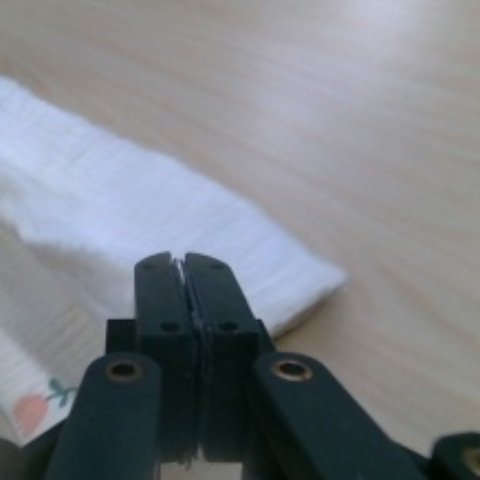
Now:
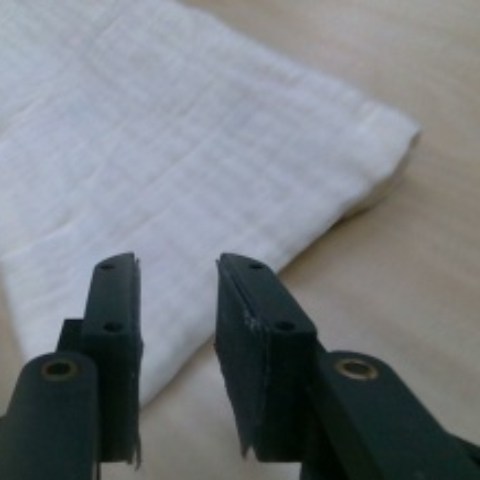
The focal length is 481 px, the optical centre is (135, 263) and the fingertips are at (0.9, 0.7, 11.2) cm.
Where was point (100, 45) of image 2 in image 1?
[75, 172]
